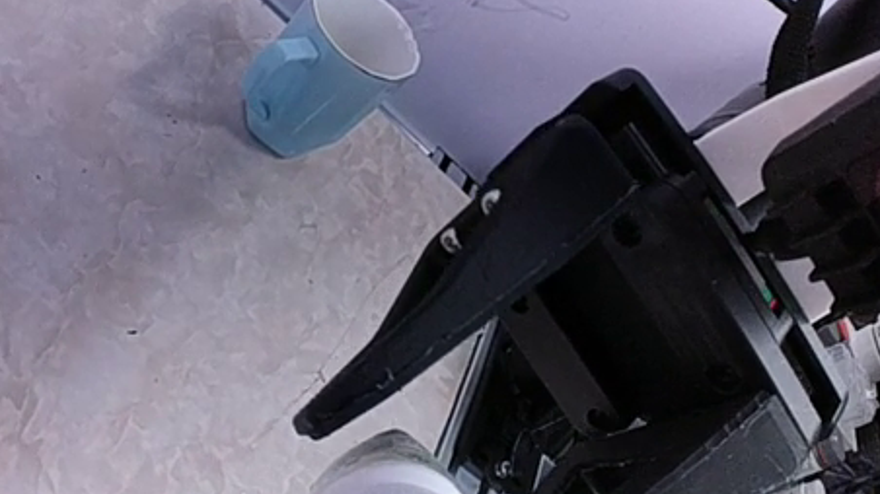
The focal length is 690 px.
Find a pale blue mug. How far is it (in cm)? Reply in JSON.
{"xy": [318, 53], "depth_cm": 39.5}
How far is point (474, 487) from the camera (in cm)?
43.2
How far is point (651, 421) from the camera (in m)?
0.155
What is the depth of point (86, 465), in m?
0.294
